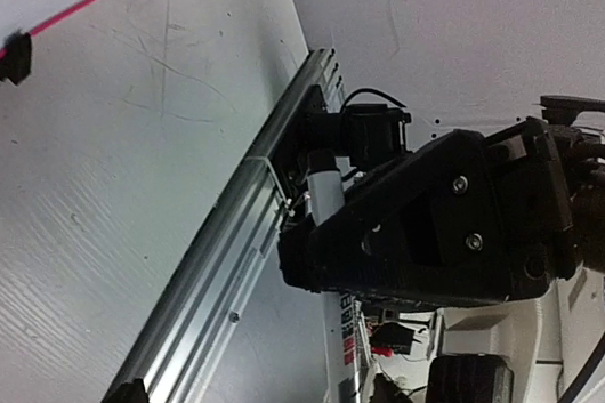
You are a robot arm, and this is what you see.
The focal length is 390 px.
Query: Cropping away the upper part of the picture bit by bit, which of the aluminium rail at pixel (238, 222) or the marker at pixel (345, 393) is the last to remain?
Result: The marker
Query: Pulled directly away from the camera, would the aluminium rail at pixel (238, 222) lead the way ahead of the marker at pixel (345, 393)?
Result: Yes
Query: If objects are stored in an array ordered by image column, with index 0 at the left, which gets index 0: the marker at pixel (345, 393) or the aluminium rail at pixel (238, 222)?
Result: The aluminium rail
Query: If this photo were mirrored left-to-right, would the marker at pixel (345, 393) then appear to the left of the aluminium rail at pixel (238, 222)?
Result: Yes
